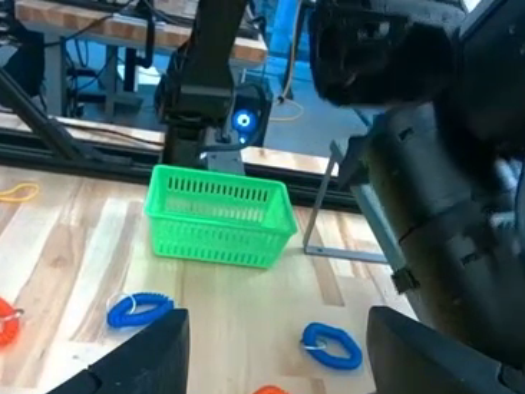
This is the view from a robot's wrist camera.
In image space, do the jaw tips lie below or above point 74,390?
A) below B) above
B
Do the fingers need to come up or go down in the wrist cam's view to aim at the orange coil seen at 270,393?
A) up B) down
B
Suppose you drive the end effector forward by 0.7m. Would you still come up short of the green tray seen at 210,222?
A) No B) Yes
A
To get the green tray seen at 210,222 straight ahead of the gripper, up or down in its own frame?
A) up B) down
B
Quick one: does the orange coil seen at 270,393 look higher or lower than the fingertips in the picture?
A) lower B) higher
A
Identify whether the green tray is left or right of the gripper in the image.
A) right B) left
B
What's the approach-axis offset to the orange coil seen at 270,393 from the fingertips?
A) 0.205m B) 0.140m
A
